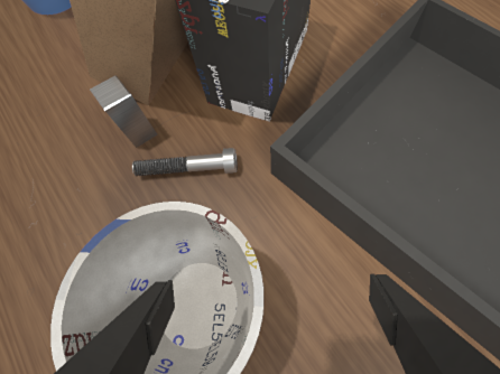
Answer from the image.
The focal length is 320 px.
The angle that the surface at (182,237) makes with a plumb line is 12°.
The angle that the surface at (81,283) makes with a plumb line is 2°.
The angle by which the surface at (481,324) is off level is 90°.
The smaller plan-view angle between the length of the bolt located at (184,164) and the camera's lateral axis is 4°.
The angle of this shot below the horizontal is 69°.
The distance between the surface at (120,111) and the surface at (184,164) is 2 inches.
